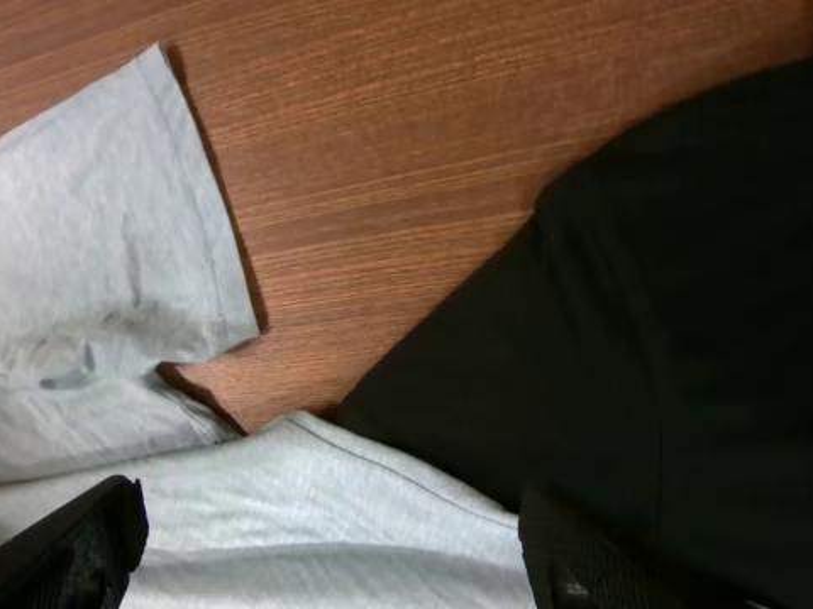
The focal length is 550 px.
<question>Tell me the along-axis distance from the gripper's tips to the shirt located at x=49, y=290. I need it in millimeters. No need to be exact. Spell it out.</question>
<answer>Two hundred twelve millimetres.</answer>
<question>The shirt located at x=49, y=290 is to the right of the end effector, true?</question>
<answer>No.</answer>
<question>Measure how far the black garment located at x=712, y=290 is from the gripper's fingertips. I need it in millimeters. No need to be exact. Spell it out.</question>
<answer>Two hundred four millimetres.</answer>
